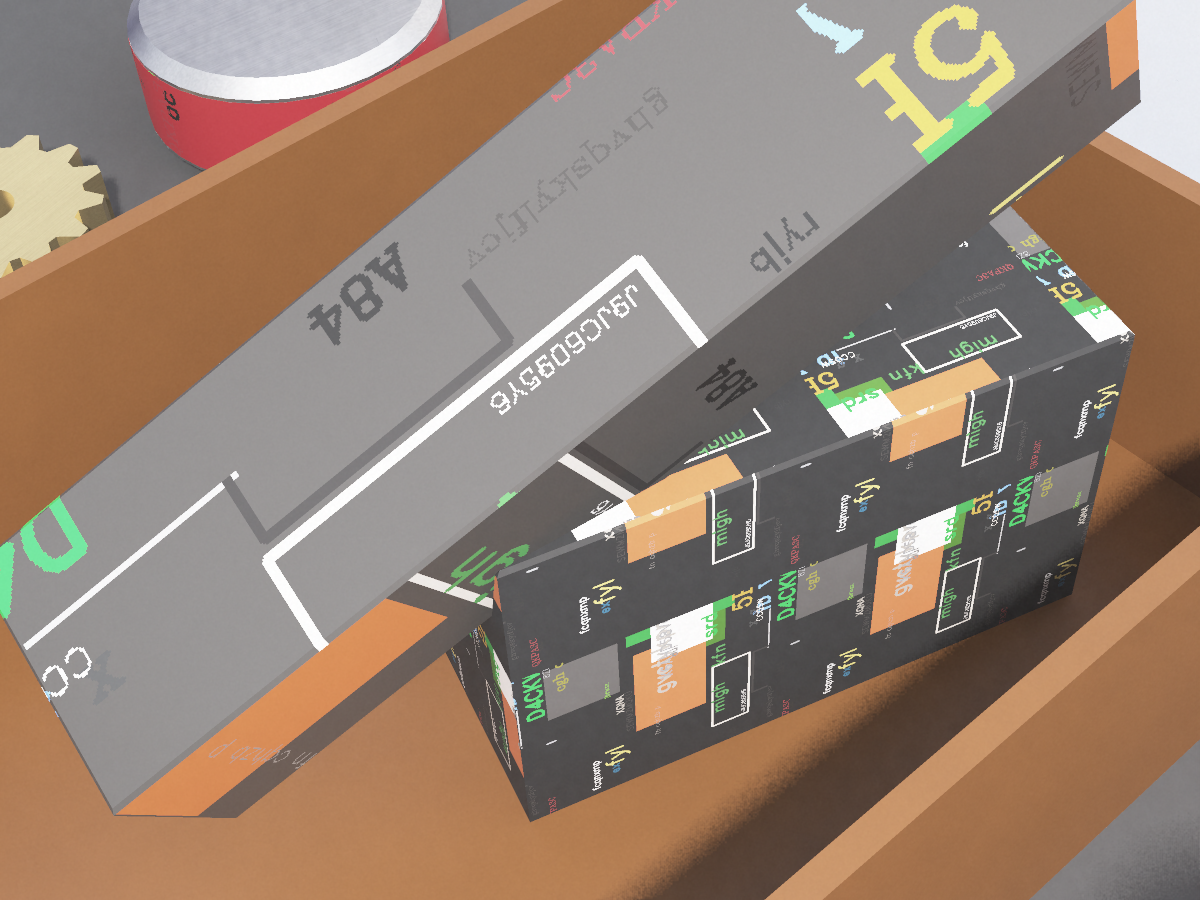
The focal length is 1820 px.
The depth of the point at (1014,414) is 324 mm.
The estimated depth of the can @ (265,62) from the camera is 464 mm.
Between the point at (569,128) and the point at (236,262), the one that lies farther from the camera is the point at (236,262).
